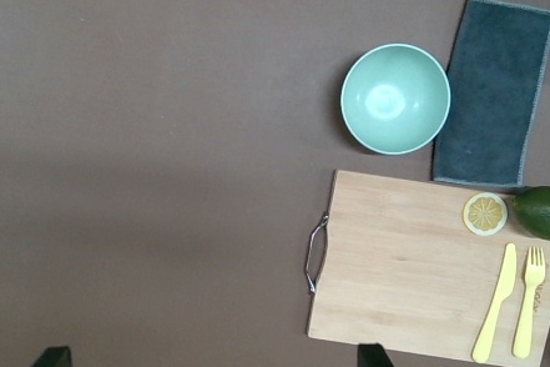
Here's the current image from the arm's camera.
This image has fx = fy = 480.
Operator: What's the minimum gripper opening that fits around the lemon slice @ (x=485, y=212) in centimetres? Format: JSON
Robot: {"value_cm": 5.8}
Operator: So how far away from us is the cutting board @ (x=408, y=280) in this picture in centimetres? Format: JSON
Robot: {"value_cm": 65.2}
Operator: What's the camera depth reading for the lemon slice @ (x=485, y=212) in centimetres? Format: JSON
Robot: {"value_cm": 63.7}
